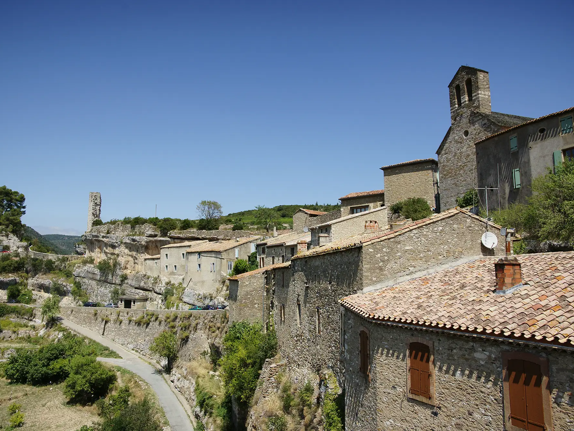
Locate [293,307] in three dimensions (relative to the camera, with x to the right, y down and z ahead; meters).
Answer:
(0.36, 5.24, 22.73)

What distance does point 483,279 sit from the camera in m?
11.3

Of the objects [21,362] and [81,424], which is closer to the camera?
[81,424]

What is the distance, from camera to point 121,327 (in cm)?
4496

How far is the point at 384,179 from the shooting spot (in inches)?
1513

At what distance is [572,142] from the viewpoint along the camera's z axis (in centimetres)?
2137

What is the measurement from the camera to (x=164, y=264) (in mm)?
53168

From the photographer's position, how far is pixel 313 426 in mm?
16151

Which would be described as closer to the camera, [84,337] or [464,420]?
[464,420]

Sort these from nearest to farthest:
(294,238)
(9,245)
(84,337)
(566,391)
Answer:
(566,391)
(294,238)
(84,337)
(9,245)

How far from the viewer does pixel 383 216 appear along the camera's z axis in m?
34.0

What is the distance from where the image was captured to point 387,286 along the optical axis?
13580 mm

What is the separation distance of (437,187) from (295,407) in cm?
2528

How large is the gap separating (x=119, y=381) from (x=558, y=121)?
3748 cm

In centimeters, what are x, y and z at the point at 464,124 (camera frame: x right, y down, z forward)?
(1438, -734, 3294)

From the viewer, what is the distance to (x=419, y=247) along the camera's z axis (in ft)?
46.0

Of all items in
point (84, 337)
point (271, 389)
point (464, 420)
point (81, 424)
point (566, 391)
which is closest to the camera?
point (566, 391)

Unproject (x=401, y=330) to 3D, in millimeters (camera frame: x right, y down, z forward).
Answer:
(3055, 3073, 10739)

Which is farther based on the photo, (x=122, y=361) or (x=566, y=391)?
(x=122, y=361)

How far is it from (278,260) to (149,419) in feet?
54.6

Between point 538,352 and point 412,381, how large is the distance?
3424 mm

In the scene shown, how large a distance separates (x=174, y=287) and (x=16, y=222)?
48.6 m

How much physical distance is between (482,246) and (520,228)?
7.54 metres
